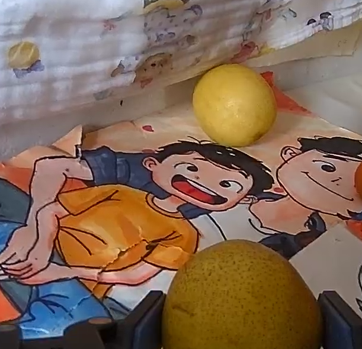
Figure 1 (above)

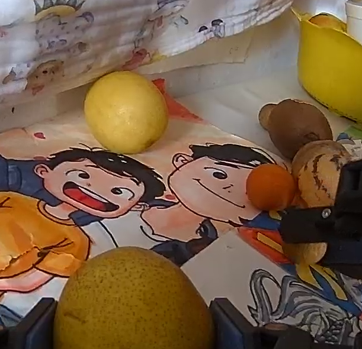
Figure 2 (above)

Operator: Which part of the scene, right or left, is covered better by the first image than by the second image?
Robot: left
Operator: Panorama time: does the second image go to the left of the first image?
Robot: no
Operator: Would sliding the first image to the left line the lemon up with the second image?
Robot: yes
